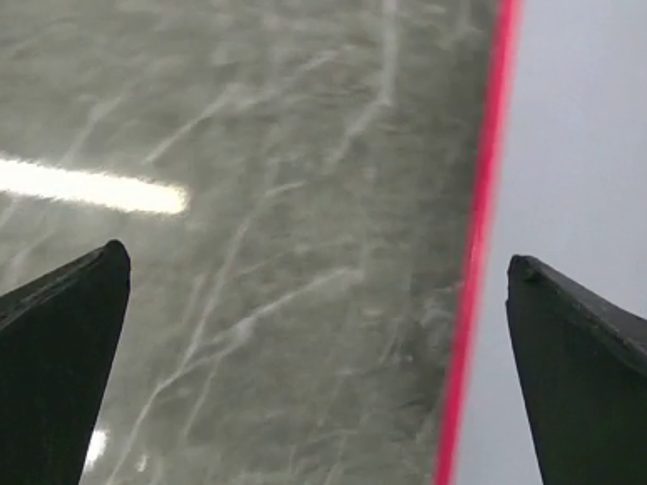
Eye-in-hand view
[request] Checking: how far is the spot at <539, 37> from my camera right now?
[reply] About 296 mm
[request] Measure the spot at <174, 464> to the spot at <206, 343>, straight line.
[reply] About 80 mm
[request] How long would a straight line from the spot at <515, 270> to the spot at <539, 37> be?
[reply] About 193 mm
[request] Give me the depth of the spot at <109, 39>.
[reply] About 439 mm
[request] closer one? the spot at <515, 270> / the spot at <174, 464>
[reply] The spot at <515, 270>
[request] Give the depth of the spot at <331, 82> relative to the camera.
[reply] About 470 mm
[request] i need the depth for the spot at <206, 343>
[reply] About 449 mm
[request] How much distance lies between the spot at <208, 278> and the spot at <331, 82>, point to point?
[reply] About 165 mm
